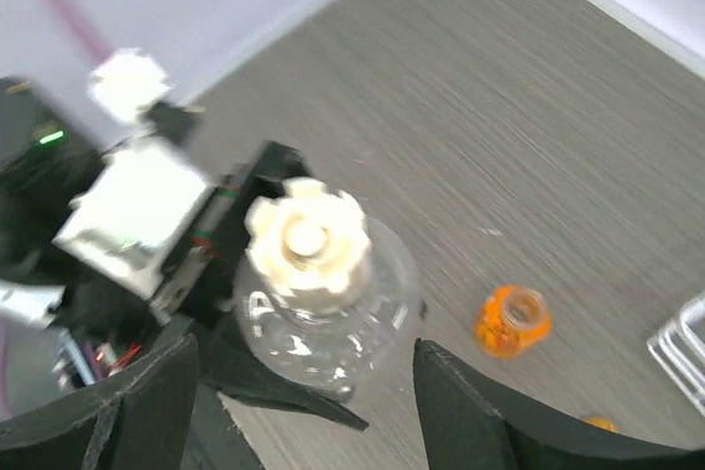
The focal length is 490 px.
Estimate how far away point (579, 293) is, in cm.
53.3
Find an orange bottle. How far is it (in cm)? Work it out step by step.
Pixel: (513, 322)
Endpoints: (492, 293), (528, 347)
Size in the image = √((528 - 492)² + (347 - 293)²) = 65 px
Real size ≈ 6.3 cm
Distance from the camera = focal length × real size / size in the image = 490 × 6.3 / 65 = 47.5 cm
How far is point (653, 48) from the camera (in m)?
0.61
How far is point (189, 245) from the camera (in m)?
0.22
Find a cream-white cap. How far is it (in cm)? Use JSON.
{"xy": [307, 250], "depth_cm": 12.2}
